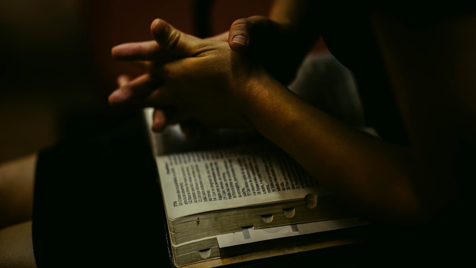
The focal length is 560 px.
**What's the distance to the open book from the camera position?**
I'd say 591 millimeters.

